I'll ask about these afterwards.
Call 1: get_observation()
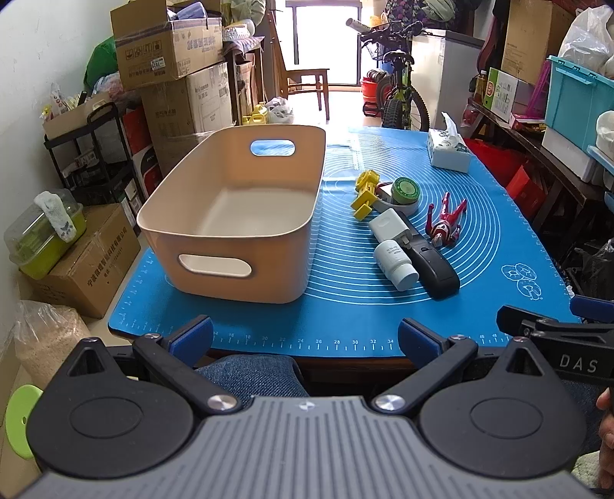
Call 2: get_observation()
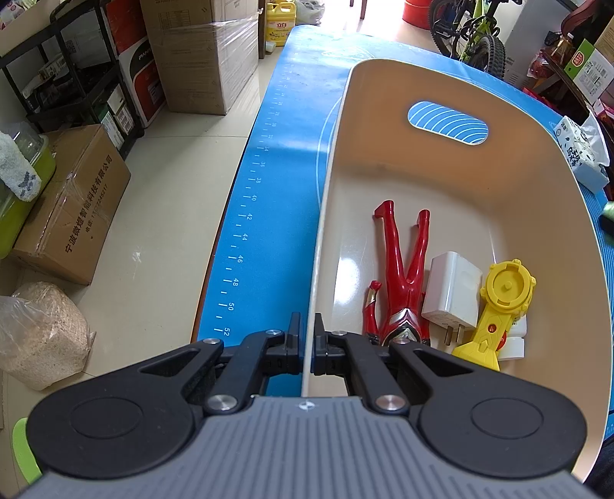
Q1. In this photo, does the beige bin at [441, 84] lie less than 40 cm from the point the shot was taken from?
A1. Yep.

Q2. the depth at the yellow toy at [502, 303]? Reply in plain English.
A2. The camera is separated from the yellow toy at [502, 303] by 17.6 cm.

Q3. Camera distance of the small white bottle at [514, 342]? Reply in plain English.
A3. The depth of the small white bottle at [514, 342] is 18.7 cm.

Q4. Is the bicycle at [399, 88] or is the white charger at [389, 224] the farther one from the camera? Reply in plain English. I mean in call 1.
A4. Between the white charger at [389, 224] and the bicycle at [399, 88], the one that lies farther from the camera is the bicycle.

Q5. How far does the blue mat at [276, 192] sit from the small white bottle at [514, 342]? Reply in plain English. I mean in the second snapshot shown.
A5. The segment joining the small white bottle at [514, 342] and the blue mat at [276, 192] has a length of 25.2 cm.

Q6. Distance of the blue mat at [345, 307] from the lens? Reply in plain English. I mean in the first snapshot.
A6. The camera sees the blue mat at [345, 307] at a depth of 33.1 cm.

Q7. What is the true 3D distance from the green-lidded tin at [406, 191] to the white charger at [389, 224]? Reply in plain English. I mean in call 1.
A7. The Euclidean distance from the green-lidded tin at [406, 191] to the white charger at [389, 224] measures 9.9 cm.

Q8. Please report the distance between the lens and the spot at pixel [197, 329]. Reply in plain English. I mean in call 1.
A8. The distance from the camera to the spot at pixel [197, 329] is 12.0 cm.

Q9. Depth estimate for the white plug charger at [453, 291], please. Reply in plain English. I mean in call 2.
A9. From the lens, the white plug charger at [453, 291] is about 19.4 cm away.

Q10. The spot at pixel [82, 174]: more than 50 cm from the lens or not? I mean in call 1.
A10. Yep.

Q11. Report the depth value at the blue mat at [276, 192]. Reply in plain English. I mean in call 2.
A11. The camera is separated from the blue mat at [276, 192] by 25.9 cm.

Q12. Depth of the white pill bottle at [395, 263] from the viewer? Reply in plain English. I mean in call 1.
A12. The white pill bottle at [395, 263] lies at roughly 33.4 cm from the camera.

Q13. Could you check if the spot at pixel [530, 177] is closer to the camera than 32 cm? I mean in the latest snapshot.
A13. Yep.

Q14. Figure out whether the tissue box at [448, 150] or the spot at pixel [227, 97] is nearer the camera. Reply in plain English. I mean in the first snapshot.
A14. Weighing the spot at pixel [227, 97] against the tissue box at [448, 150] for camera distance, the nearer is the tissue box at [448, 150].

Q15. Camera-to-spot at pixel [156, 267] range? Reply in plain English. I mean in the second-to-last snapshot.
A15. In camera coordinates, the spot at pixel [156, 267] has a depth of 38.2 cm.

